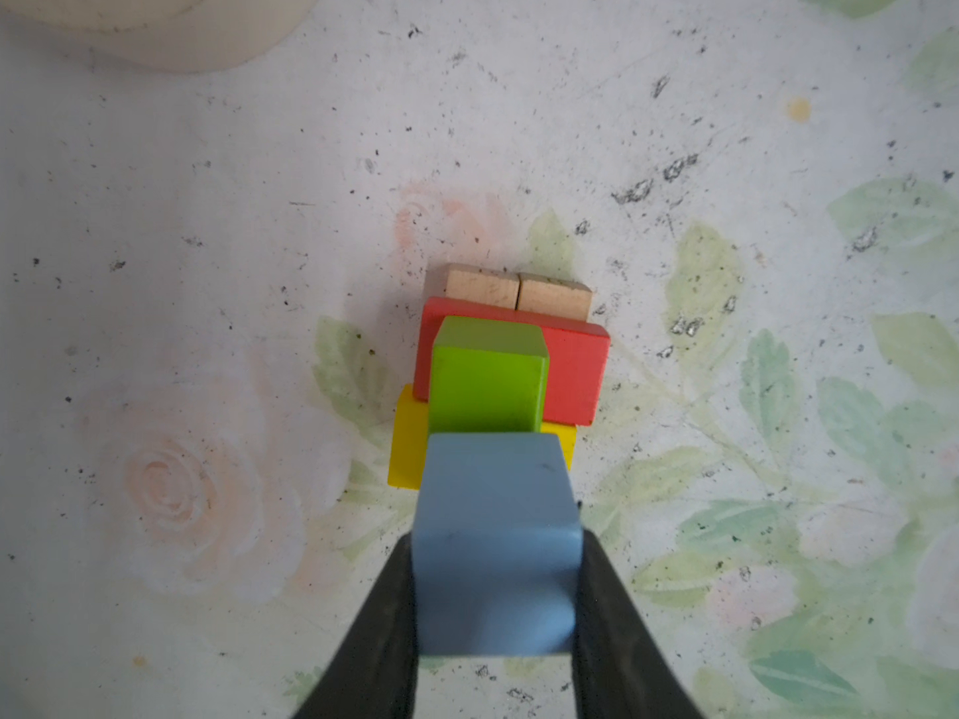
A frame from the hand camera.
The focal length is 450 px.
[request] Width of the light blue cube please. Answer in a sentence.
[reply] The breadth of the light blue cube is about 3.0 centimeters.
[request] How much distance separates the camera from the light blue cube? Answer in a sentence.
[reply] From where the picture was taken, the light blue cube is about 7.8 centimeters away.
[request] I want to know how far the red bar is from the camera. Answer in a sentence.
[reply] The red bar appears at a camera distance of 14.1 centimeters.
